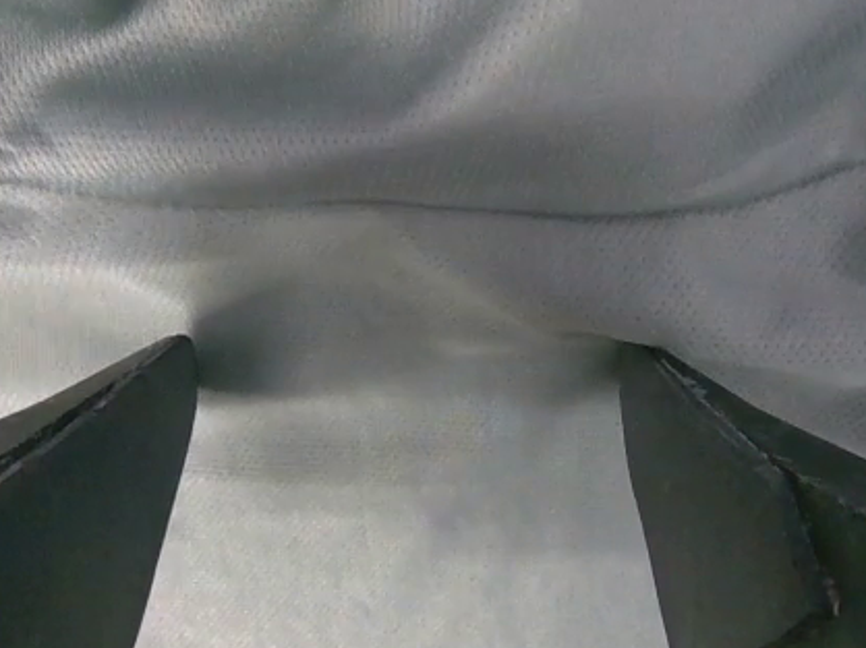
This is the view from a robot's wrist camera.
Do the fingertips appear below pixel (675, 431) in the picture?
No.

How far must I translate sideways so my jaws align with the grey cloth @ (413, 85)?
0.2 cm to the right or so.

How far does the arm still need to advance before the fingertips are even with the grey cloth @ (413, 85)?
The grey cloth @ (413, 85) is 1.7 cm ahead.

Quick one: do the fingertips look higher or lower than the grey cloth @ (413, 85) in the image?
In the image, the fingertips appear lower than the grey cloth @ (413, 85).

